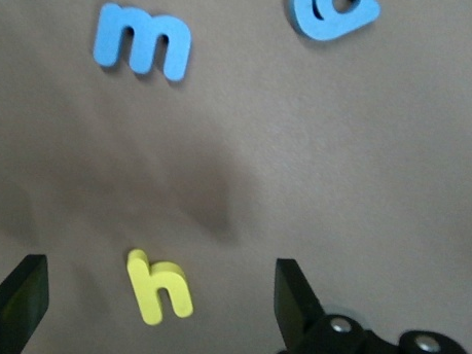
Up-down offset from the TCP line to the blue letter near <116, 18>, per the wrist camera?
Up by 10.5 cm.

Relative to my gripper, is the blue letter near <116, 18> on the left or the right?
Left.

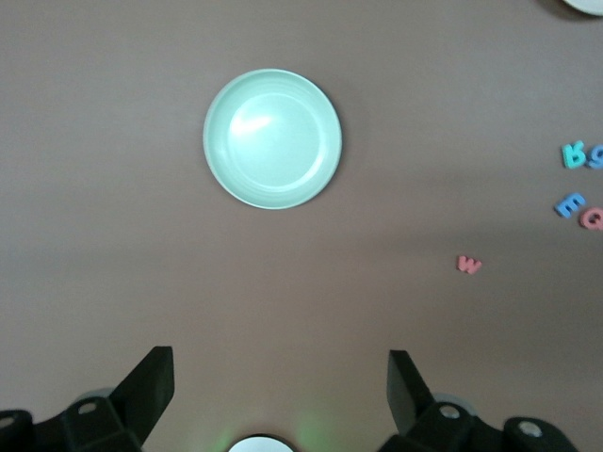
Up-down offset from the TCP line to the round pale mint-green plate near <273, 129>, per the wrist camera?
Up by 17.9 cm.

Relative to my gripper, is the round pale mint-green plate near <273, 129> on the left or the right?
Left.

